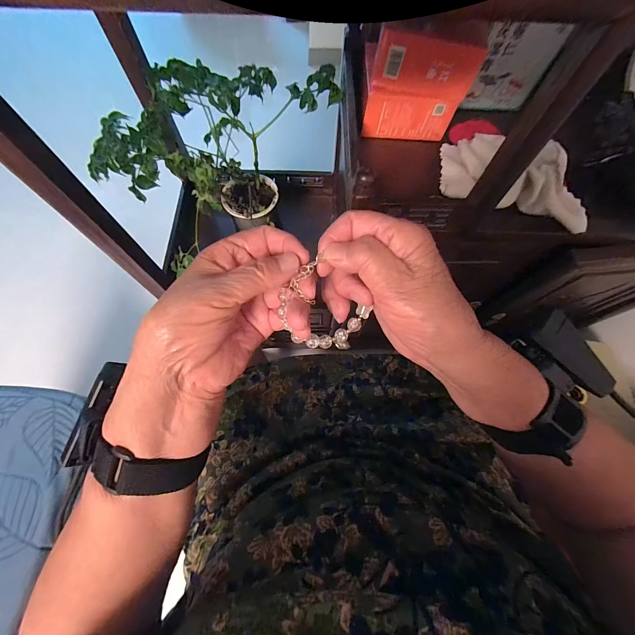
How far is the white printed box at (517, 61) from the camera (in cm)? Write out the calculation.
Endpoints: (460, 108), (573, 26)
Real span ≈ 20.5 cm
Span in pixels = √((573 − 460)² + (108 − 26)²) = 140 px
Focal length ≈ 300 px
Depth = focal length × real span ÷ span in pixels = 300 × 20.5 ÷ 140 = 43.9 cm
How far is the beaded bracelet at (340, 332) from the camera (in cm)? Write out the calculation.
Endpoints: (283, 288), (348, 348)
Real span ≈ 6.0 cm
Span in pixels = √((348 − 283)² + (348 − 288)²) = 88 px
Depth = focal length × real span ÷ span in pixels = 300 × 6.0 ÷ 88 = 20.5 cm
